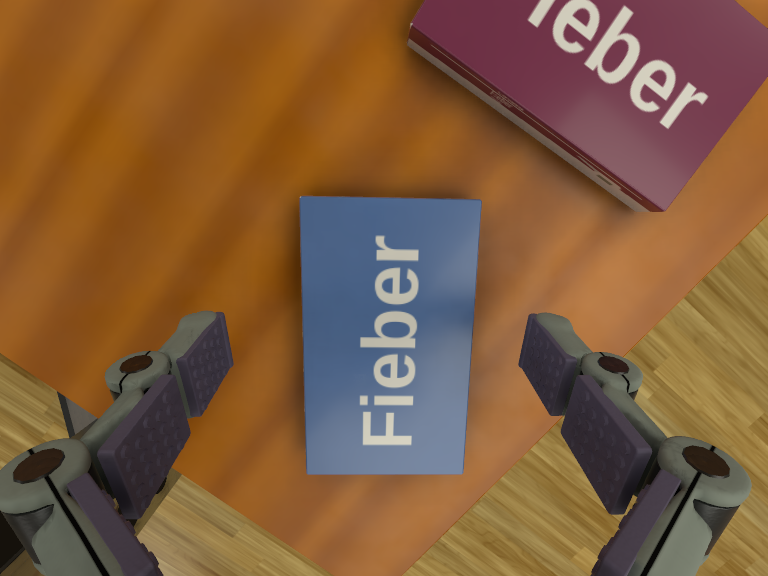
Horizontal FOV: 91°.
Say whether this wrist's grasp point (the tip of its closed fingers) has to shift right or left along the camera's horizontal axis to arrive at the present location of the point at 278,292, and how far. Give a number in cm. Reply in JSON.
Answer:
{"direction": "left", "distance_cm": 4.4}

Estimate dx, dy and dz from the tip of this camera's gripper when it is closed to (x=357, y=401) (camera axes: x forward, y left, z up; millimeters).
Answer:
(22, 9, -30)

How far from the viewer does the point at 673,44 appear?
5.36 inches

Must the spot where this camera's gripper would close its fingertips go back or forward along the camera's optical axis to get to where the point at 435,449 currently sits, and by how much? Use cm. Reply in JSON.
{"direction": "forward", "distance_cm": 2.7}

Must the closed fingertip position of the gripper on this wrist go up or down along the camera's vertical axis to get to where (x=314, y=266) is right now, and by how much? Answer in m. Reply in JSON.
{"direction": "up", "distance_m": 0.027}

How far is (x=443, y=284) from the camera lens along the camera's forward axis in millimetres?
152

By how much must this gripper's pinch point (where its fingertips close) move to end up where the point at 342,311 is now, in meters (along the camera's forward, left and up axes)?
(0.014, 0.014, 0.009)

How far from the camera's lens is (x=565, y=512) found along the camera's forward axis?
4.031ft

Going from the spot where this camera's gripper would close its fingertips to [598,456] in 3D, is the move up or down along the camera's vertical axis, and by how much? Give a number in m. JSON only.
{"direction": "down", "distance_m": 0.024}

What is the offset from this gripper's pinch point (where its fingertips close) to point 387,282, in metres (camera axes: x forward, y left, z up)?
(0.012, -0.004, 0.020)

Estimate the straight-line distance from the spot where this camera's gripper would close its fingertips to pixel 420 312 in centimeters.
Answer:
2.4

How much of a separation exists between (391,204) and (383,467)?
0.113 meters

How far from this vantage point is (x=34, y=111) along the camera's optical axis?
15.1cm

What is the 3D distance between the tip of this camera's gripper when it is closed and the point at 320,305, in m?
0.029

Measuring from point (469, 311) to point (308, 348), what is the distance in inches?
2.65

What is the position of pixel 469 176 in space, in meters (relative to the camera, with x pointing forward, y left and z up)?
(0.160, -0.036, 0.047)

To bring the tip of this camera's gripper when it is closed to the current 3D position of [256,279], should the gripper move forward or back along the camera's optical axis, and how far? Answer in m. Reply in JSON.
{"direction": "forward", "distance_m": 0.028}

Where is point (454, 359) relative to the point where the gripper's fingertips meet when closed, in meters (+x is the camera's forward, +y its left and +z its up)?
(0.019, -0.032, -0.012)

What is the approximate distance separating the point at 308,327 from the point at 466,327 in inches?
2.53

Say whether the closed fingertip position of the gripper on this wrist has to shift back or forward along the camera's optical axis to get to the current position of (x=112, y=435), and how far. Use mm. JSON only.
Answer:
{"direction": "back", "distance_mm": 57}
